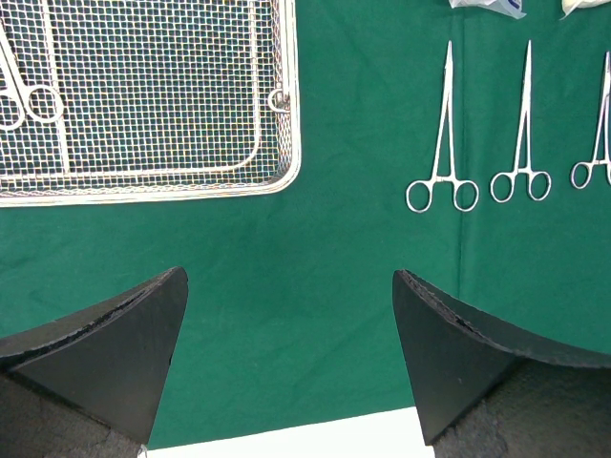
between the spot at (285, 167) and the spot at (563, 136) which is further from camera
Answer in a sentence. When the spot at (285, 167) and the spot at (563, 136) are compared by camera distance, the farther is the spot at (563, 136).
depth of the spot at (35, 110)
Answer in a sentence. The distance from the camera to the spot at (35, 110) comes out to 28.8cm.
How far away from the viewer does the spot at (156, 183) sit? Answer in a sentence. The depth of the spot at (156, 183) is 31.3cm.
